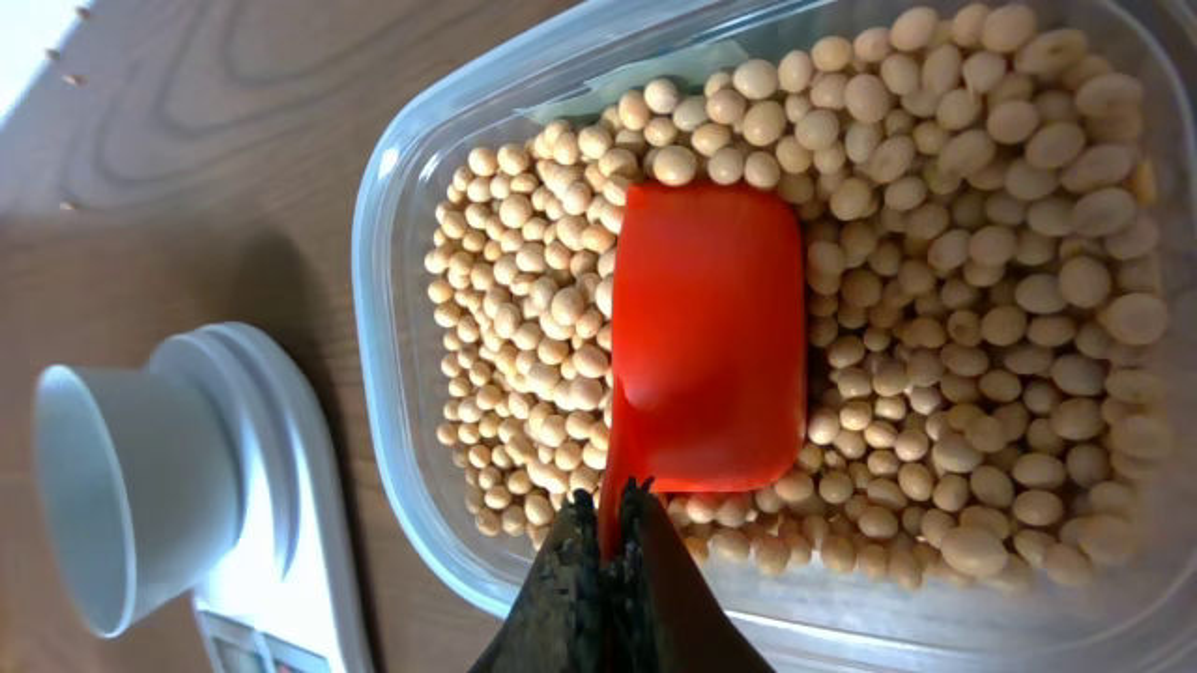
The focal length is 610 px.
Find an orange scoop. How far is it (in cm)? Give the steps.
Pixel: (707, 339)
Edge pixels: (700, 491), (720, 187)
Apparent span = √((720 - 700)² + (491 - 187)²) = 305 px
True span ≈ 5.4 cm
Distance from the camera = focal length × true span / apparent span = 610 × 5.4 / 305 = 10.8 cm
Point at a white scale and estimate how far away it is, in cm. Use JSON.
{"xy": [275, 595], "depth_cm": 29.4}
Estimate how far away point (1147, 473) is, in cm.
7.6
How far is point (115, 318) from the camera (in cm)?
45.0
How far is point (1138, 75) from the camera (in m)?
0.08
